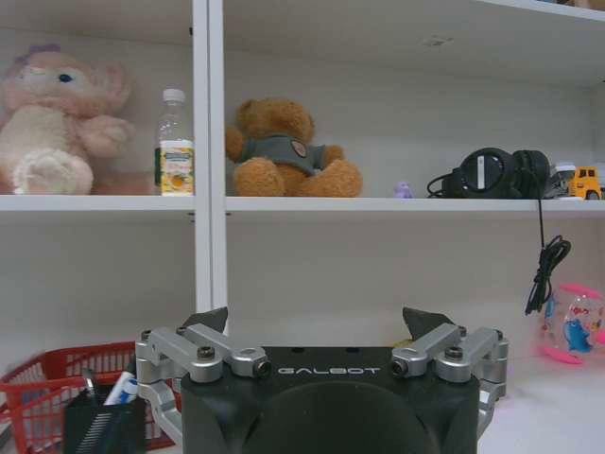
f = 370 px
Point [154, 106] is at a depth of 689 mm.
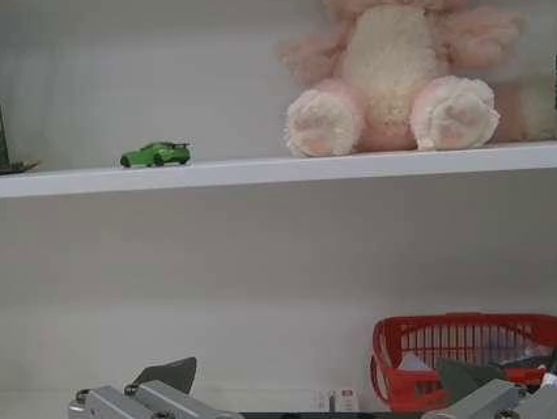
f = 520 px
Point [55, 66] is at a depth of 731 mm.
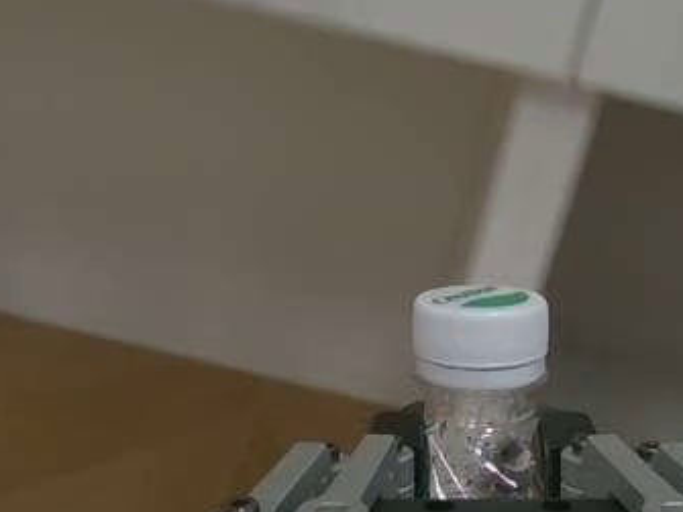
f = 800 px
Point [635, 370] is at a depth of 894 mm.
